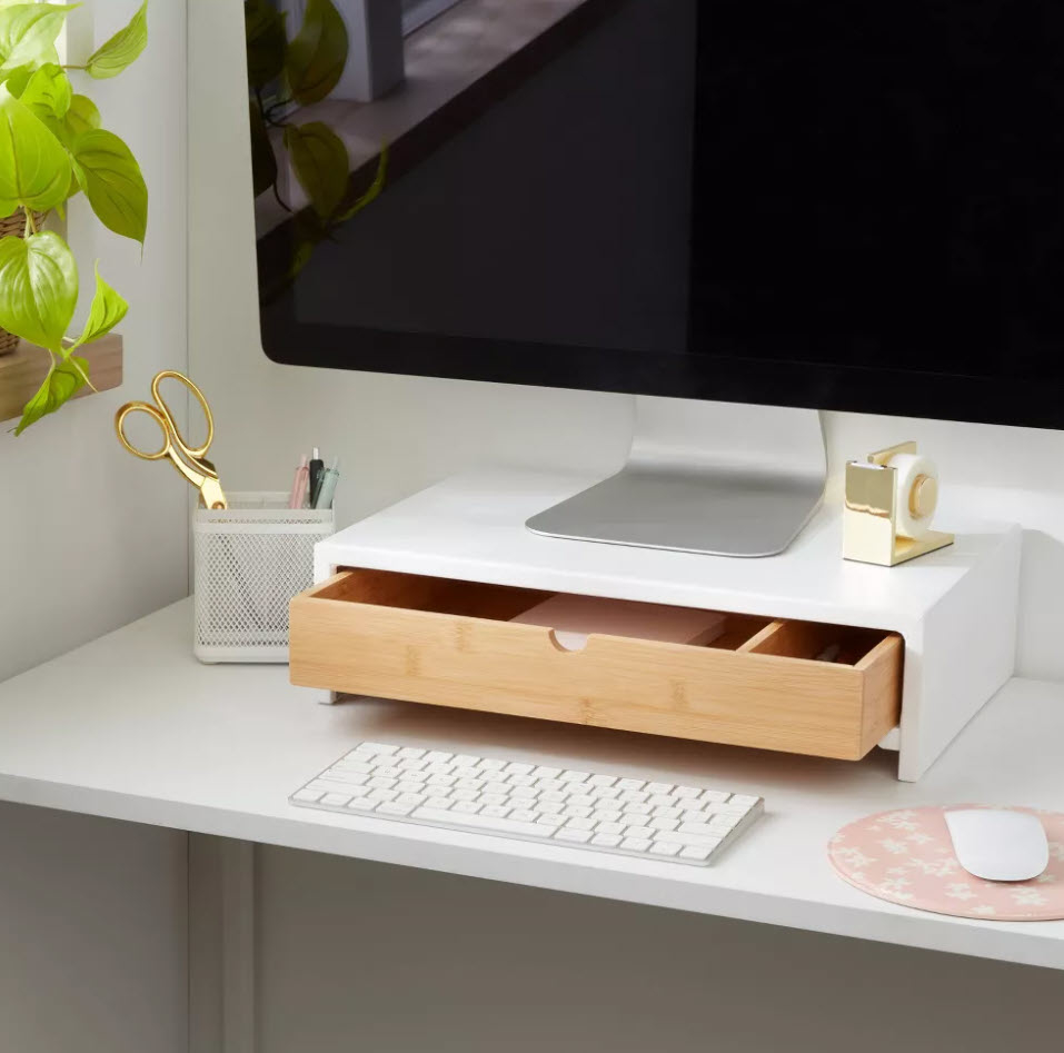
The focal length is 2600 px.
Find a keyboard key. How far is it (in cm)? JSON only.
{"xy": [483, 822], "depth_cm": 140.2}
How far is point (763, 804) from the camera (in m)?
1.44
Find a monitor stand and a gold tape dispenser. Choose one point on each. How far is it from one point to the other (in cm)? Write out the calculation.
Monitor stand: pixel (704, 482), depth ≈ 167.7 cm
Gold tape dispenser: pixel (891, 507), depth ≈ 151.8 cm
Offset in the image plane ≈ 10.0 cm
Depth offset = 167.7 - 151.8 = 15.9 cm
Straight-line distance = sqrt(offset in the image plane^2 + depth offset^2) = sqrt(10.0^2 + 15.9^2) = 18.8 cm
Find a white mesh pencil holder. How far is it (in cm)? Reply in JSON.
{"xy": [252, 575], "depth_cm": 167.3}
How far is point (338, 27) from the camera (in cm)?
163.4
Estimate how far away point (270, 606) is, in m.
1.67
